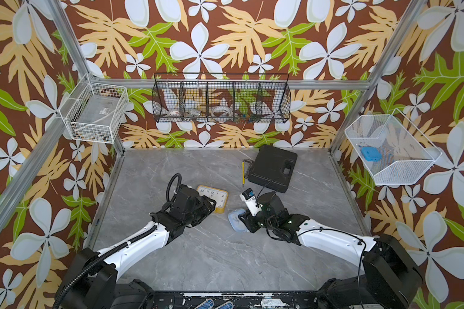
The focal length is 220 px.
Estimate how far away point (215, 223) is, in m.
0.954
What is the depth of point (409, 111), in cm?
76.5
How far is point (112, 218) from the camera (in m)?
0.970
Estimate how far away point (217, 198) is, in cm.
100.6
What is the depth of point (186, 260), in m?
0.858
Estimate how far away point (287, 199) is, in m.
1.034
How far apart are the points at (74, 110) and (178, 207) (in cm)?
54.5
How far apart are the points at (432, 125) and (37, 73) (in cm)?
122.2
